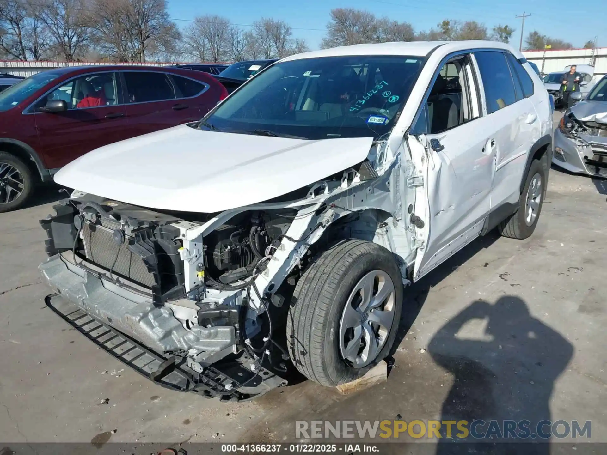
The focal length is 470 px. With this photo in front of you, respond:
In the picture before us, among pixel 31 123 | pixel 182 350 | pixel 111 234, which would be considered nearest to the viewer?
pixel 182 350

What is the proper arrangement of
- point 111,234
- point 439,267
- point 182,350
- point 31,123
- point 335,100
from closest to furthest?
point 182,350 → point 111,234 → point 335,100 → point 439,267 → point 31,123

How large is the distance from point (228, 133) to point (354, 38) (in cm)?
5194

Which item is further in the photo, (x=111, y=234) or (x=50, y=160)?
(x=50, y=160)

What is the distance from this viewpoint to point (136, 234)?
2469mm

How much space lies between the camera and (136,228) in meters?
2.51

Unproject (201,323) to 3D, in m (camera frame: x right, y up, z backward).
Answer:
(-0.49, -0.46, -2.25)

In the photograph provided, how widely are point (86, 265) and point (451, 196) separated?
2424 millimetres

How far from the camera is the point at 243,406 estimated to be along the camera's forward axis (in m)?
2.81

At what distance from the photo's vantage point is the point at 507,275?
4410mm

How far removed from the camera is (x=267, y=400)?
2852mm

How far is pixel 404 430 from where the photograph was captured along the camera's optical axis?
2.60 meters

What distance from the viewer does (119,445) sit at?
2529 mm

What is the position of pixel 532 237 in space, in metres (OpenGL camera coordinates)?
(2.59, -0.11, -5.34)

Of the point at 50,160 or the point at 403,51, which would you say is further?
the point at 50,160

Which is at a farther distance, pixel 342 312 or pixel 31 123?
pixel 31 123

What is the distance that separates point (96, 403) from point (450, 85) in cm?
326

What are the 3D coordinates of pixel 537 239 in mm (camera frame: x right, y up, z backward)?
(2607, -135, -5258)

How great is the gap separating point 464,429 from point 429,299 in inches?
57.9

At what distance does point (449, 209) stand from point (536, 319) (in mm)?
1231

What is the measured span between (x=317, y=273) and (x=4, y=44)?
58.6m

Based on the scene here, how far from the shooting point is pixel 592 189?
7344 mm

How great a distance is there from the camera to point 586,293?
159 inches
